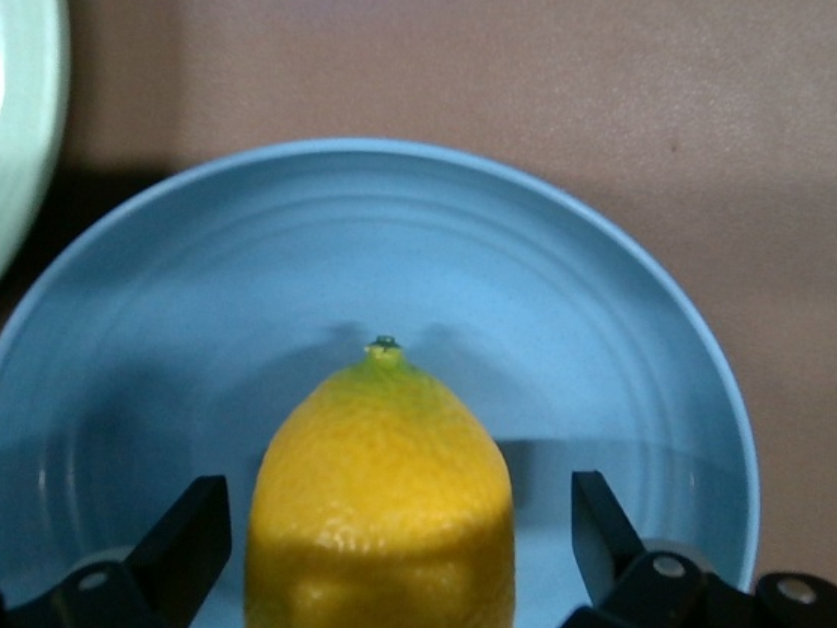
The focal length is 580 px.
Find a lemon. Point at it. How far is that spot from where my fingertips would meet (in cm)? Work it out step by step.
Where the fingertips would meet: pixel (401, 481), depth ≈ 16.4 cm
Lemon: pixel (384, 494), depth ≈ 10.8 cm
Ahead = object depth - fingertip depth = 10.8 - 16.4 = -5.6 cm
Right of the fingertips ≈ 0.0 cm
Down from the fingertips ≈ -1.8 cm
Distance = sqrt(ahead^2 + right^2 + down^2) = sqrt((-5.6)^2 + 0.0^2 + (-1.8)^2) = 5.9 cm
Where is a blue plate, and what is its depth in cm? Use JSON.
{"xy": [556, 283], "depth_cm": 14.5}
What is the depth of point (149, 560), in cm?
11.3
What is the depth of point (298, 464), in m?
0.115
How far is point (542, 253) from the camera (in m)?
0.142
